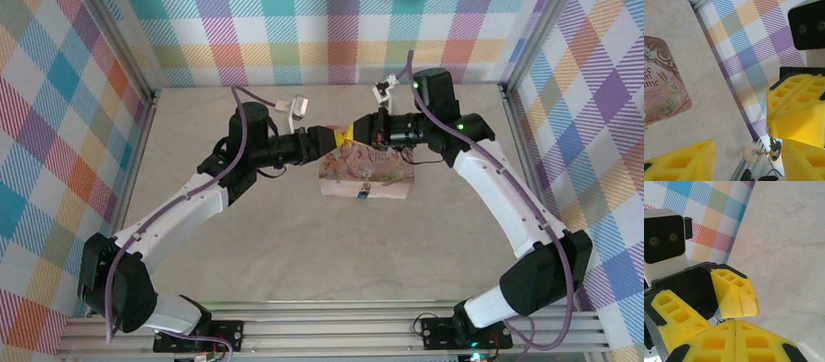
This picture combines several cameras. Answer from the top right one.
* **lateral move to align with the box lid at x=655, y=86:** left: 18.0 cm
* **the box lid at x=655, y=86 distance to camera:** 28.7 cm
